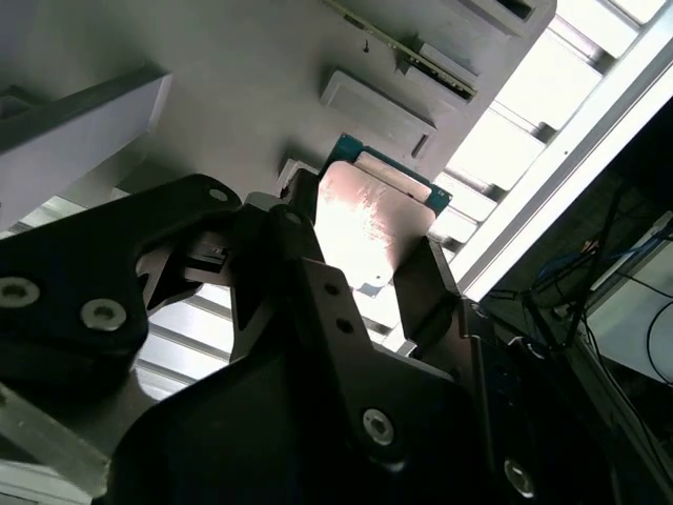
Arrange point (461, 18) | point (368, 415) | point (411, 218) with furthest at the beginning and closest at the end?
point (461, 18)
point (411, 218)
point (368, 415)

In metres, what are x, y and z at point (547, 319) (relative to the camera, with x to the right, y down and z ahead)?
(0.656, 0.216, 1.279)

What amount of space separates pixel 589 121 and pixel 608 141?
1.6 centimetres

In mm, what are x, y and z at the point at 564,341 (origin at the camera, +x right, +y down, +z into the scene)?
(540, 217, 974)

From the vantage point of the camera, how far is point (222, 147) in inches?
8.57

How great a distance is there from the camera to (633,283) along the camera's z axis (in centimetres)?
112.2

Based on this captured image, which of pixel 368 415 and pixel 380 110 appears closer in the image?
pixel 368 415

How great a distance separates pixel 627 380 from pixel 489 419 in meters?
1.76

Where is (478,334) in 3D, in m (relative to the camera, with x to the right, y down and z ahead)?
(0.038, 0.022, 0.110)

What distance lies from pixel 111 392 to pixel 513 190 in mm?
225

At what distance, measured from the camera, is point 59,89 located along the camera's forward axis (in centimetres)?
20.4

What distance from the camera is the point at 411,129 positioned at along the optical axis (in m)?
0.20

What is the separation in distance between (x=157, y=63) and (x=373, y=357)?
0.605 feet

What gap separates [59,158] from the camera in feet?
0.43

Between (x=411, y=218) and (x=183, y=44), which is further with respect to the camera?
(x=183, y=44)

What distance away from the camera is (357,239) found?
0.15 meters

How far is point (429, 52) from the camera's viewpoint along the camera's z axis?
0.560 feet

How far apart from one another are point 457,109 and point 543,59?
0.05m

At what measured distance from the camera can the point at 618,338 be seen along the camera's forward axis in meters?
1.23

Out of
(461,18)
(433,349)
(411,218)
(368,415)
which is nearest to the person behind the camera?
(368,415)

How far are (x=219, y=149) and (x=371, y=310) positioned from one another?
143 millimetres

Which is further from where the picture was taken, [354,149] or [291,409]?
[354,149]

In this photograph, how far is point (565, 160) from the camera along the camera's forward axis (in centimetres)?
22.5
